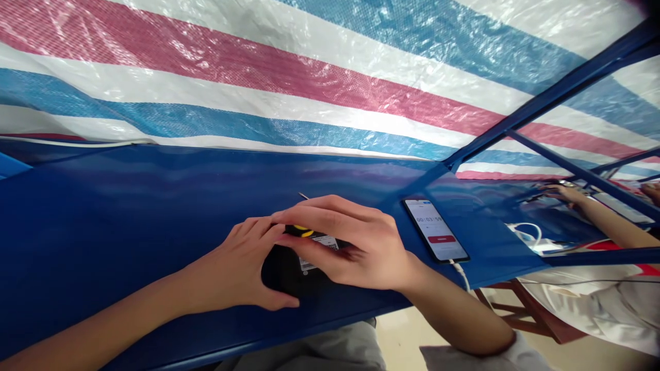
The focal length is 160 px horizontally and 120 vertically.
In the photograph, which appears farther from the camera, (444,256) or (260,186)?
(260,186)

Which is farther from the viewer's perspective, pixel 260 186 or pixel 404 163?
pixel 404 163

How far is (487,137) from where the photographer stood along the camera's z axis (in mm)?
438

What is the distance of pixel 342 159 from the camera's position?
49.7 centimetres

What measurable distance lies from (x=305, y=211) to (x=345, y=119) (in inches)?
14.32

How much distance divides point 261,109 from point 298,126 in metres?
0.081

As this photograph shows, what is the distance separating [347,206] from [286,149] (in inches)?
12.94

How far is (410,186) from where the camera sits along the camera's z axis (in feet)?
2.114

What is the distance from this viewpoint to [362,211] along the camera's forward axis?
0.385 ft

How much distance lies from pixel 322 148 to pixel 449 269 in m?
0.420

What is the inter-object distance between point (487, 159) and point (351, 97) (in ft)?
2.153

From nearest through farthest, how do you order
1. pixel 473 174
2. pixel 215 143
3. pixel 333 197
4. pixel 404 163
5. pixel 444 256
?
1. pixel 333 197
2. pixel 444 256
3. pixel 215 143
4. pixel 404 163
5. pixel 473 174

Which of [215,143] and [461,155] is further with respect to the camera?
[461,155]

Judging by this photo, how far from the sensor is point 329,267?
4.47 inches

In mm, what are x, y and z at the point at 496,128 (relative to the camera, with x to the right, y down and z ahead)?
(431, -198, 418)

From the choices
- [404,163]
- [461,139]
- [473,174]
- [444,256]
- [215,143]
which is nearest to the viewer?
[444,256]

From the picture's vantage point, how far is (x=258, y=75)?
265 millimetres

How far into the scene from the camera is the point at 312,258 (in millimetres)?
114

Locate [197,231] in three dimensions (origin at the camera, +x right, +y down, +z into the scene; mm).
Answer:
(-400, 178, 492)

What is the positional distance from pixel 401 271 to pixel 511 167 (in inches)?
40.61

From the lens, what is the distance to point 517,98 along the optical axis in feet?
1.151

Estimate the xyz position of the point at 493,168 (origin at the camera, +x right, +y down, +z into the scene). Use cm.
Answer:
(73.6, -10.7, 72.7)

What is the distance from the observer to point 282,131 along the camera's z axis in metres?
0.351
